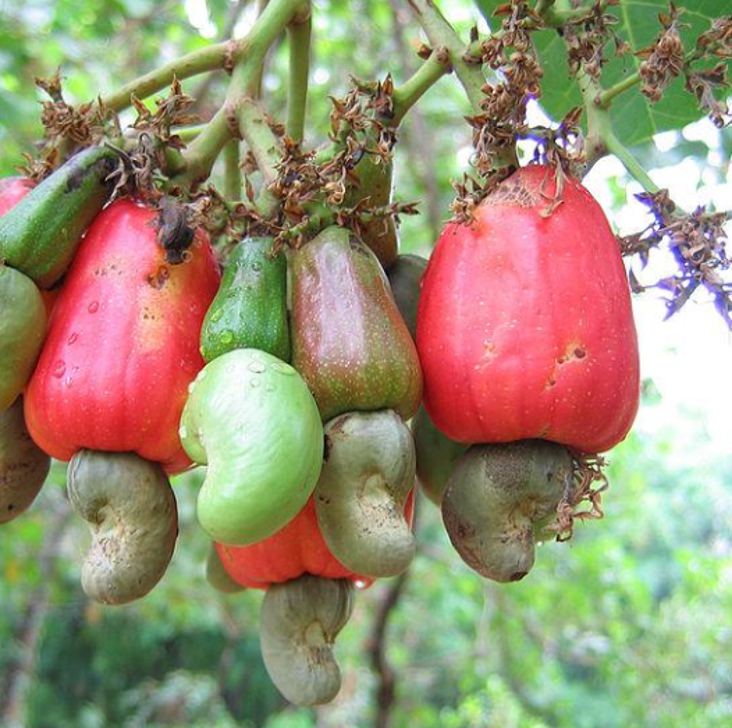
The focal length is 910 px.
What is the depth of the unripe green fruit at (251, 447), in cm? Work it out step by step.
Opposite edges: (251, 347), (251, 545)
Actual size ~ 4.1 cm
Size in pixels = 545 - 347 = 198 px
Depth = focal length * actual size / size in pixels = 910 * 4.1 / 198 = 18.8 cm
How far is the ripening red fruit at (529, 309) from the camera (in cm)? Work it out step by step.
Opposite edges: (529, 165), (529, 439)
Actual size ~ 6.4 cm
Size in pixels = 439 - 165 = 274 px
Depth = focal length * actual size / size in pixels = 910 * 6.4 / 274 = 21.3 cm
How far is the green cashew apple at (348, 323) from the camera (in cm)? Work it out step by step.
Opposite edges: (328, 226), (408, 420)
Actual size ~ 4.9 cm
Size in pixels = sqrt((408 - 328)**2 + (420 - 226)**2) = 210 px
Depth = focal length * actual size / size in pixels = 910 * 4.9 / 210 = 21.2 cm
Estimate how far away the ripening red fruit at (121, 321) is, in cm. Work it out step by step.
Opposite edges: (141, 203), (102, 451)
Actual size ~ 6.0 cm
Size in pixels = sqrt((141 - 102)**2 + (451 - 203)**2) = 251 px
Depth = focal length * actual size / size in pixels = 910 * 6.0 / 251 = 21.8 cm
